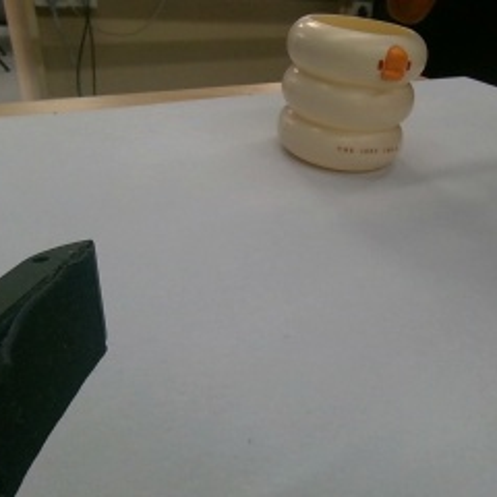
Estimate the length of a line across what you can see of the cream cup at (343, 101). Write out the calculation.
Real size ≈ 9.6 cm
Opposite edges: (283, 92), (409, 112)
Size in pixels = √((409 − 283)² + (112 − 92)²) = 128 px
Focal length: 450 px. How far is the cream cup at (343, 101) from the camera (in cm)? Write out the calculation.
Depth = focal length × real size / size in pixels = 450 × 9.6 / 128 = 33.8 cm
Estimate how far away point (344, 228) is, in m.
0.282
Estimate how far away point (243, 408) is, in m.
0.168
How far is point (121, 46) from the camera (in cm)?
146.0
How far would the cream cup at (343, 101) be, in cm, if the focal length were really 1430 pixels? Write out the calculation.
Depth = focal length × real size / size in pixels = 1430 × 9.6 / 128 = 107.2 cm
